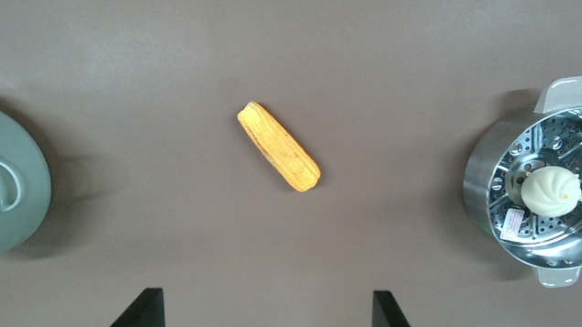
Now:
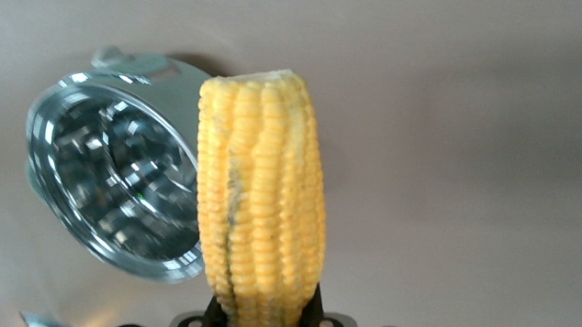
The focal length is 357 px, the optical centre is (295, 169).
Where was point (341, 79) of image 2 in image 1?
[103, 113]
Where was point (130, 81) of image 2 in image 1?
out of view
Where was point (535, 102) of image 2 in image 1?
[225, 117]
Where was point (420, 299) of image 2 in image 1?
[197, 279]
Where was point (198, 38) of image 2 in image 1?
out of view
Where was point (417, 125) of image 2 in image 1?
[160, 140]
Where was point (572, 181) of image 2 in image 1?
[261, 166]
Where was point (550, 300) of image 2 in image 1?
[279, 256]
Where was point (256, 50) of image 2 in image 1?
[38, 97]
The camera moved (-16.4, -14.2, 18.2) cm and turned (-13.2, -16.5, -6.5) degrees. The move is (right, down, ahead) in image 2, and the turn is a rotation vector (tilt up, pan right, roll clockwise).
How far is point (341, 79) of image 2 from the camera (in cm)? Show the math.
In image 1: (103, 113)
Lens distortion: small
Without the rotation = (103, 113) rotated by (13.2, 16.5, 6.5) degrees = (224, 19)
Shift in x = 224 - 341 = -117 px
Pixels from centre = 224 - 295 = -71 px
Depth = (focal length * move right - pixels from centre * move ahead) / shift = (357 * (-16.4) - (-71) * 18.2) / (-117) = (-5854.8 - (-1292.2)) / (-117) = -4562.6 / (-117) = 39.0 cm
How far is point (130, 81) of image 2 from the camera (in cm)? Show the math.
In image 1: out of view, so can't triangulate
Estimated depth: about 33.1 cm
